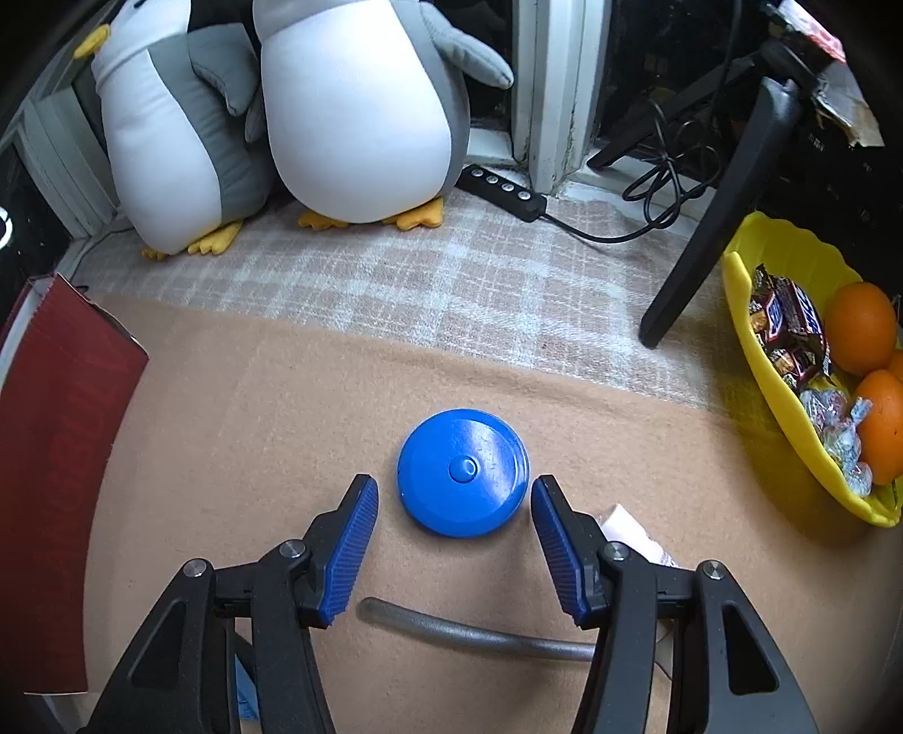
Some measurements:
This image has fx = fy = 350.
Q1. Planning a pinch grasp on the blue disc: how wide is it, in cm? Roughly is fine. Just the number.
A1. 5

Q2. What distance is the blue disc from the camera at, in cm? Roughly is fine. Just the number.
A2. 13

